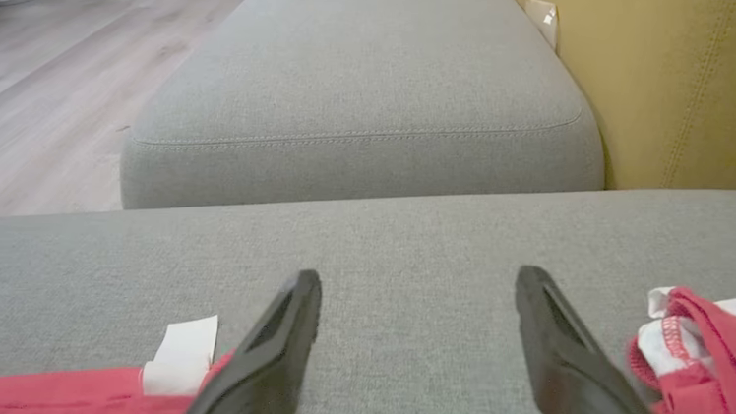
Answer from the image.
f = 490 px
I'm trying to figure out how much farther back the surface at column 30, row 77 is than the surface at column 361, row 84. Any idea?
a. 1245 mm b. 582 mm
a.
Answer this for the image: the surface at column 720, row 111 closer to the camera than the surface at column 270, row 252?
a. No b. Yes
a.
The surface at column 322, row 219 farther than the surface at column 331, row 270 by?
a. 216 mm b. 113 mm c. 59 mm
c.
